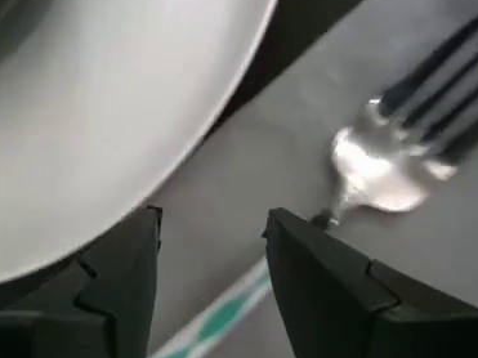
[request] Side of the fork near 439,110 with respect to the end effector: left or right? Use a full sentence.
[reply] The side of the gripper that the fork near 439,110 is on is the right.
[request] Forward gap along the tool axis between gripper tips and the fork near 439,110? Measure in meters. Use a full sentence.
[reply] The fork near 439,110 lies ahead of the gripper tips, along the gripper axis, by 0.02 m.
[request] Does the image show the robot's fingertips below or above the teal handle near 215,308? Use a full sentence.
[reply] The robot's fingertips appear above the teal handle near 215,308 in the image.
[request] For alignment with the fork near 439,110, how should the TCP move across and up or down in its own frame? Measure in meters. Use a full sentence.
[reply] In the gripper's frame, pointing the fingers straight at the fork near 439,110 calls for a shift of 0.06 m to the right and 0.03 m up.
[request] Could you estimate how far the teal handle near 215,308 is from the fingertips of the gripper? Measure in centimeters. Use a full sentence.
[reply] Measured at the fingertips, my distance to the teal handle near 215,308 is 4 cm.
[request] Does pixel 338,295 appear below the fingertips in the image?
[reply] Yes.
